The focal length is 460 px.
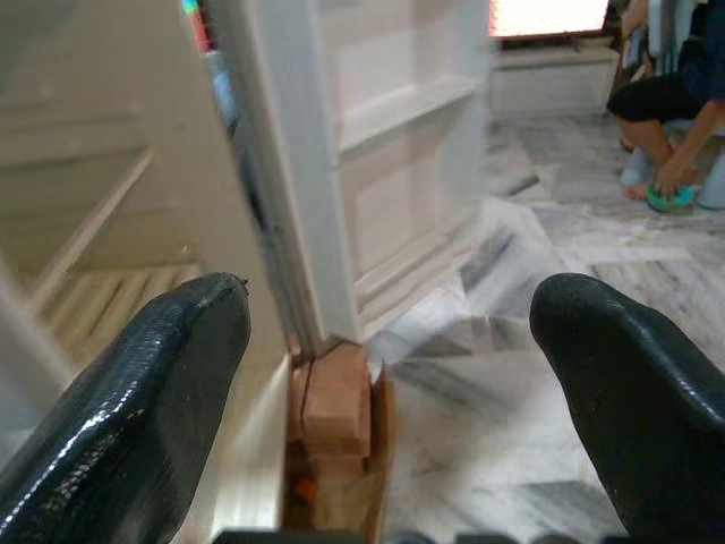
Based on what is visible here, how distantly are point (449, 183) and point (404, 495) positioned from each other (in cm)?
57.4

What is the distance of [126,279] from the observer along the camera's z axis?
595 mm

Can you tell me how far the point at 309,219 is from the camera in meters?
0.617

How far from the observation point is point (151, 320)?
7.1cm

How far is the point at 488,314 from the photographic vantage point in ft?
3.748

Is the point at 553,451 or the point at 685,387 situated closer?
the point at 685,387

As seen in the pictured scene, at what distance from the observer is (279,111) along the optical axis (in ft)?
1.758

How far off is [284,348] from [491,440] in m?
0.445

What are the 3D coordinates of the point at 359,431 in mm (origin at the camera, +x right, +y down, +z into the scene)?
(-13, 263, 766)

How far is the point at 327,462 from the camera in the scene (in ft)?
2.673

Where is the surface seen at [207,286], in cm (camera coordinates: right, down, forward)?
(-2.9, 0.3, 8.5)

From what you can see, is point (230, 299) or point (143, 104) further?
point (143, 104)

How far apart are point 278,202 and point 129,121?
190 millimetres

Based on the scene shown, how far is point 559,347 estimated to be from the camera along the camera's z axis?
95 mm

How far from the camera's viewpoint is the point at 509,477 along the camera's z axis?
0.839 meters

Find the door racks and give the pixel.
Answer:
(408, 108)

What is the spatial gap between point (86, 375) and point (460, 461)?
897 mm

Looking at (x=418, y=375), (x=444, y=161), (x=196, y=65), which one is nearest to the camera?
(x=196, y=65)
